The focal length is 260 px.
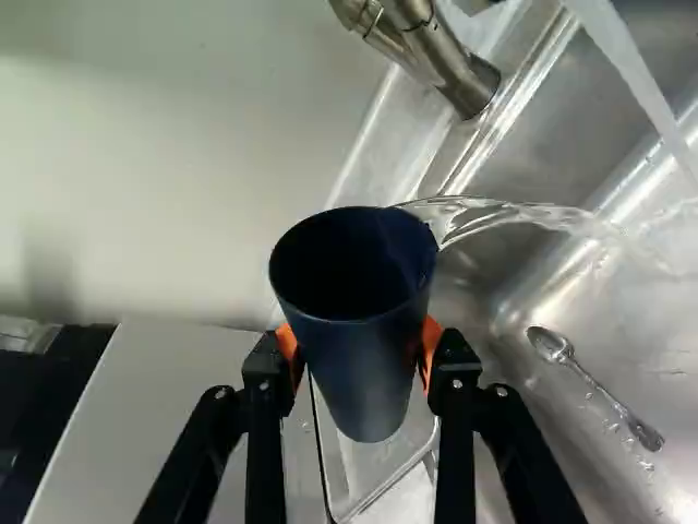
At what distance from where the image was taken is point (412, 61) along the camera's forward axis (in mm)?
246

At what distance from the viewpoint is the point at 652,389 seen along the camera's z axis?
264 millimetres

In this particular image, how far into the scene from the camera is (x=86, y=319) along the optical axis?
0.460 m

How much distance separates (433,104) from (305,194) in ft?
0.747

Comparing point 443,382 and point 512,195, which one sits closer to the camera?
point 443,382

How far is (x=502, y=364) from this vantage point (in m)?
0.368

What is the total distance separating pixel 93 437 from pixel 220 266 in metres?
0.272

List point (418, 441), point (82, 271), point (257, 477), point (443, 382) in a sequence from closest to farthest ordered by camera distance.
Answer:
point (257, 477) → point (443, 382) → point (418, 441) → point (82, 271)

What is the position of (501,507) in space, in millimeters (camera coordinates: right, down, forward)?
(117, 193, 209)

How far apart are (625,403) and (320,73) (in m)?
0.535

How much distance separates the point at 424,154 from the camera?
0.392m

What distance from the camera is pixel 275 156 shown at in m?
0.379

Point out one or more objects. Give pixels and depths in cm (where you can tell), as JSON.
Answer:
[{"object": "spoon", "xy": [593, 383], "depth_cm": 31.1}, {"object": "cup", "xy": [365, 370]}, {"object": "separate stream", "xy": [627, 61]}, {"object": "sink", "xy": [544, 283], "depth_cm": 37.1}]

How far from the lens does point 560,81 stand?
0.849 ft

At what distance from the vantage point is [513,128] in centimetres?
28.0

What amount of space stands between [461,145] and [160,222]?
0.439 m

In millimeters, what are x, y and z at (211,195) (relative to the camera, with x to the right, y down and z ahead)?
(-221, -115, 390)

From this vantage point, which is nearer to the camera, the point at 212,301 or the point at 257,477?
the point at 257,477
